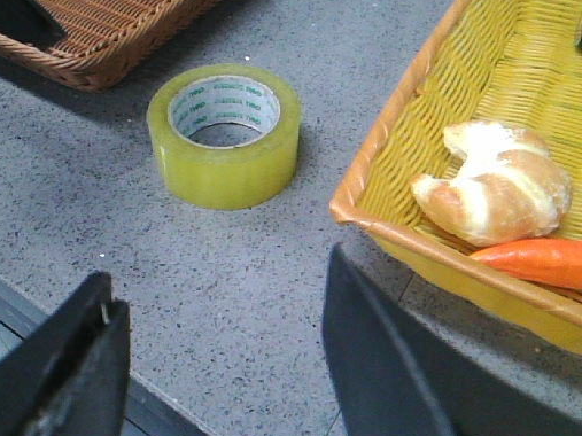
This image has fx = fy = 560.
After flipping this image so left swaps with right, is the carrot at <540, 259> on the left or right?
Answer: left
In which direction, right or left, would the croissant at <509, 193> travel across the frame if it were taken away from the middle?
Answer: right
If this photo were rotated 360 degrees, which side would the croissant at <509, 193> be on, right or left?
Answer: right
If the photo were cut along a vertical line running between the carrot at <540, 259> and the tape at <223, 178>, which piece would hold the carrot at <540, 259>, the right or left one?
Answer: right
